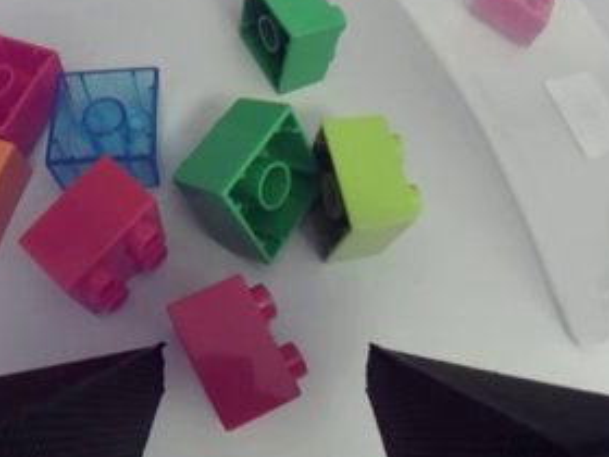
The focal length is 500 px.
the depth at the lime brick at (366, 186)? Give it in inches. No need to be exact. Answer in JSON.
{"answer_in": 5}
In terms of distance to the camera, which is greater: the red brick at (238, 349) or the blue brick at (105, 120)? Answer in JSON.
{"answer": "blue brick"}
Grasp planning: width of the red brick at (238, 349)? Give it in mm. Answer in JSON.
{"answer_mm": 20}
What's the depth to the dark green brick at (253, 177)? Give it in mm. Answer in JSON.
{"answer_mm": 126}
